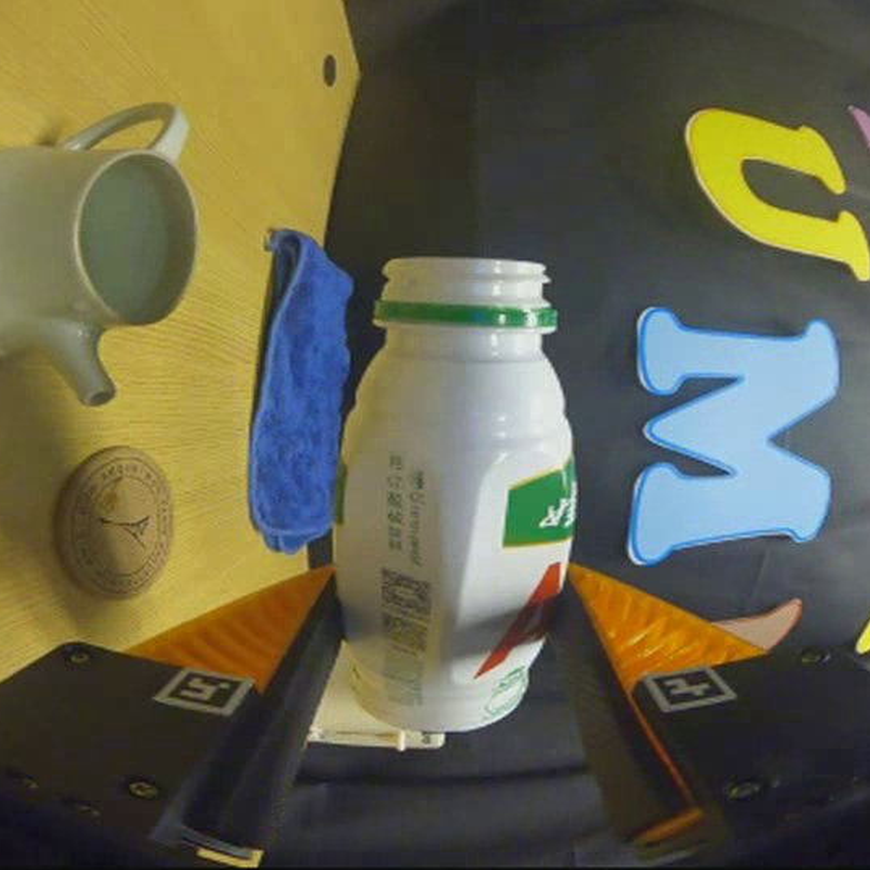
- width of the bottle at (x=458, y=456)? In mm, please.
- Something like 51 mm.
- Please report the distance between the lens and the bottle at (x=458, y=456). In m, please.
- Roughly 0.100 m from the viewpoint.
